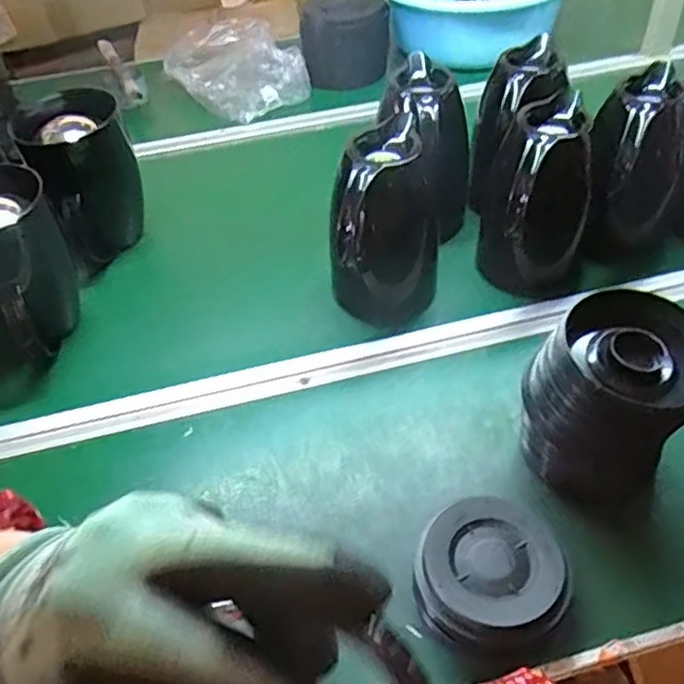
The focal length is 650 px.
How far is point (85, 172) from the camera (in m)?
0.784
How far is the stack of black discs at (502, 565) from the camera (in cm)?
53.6
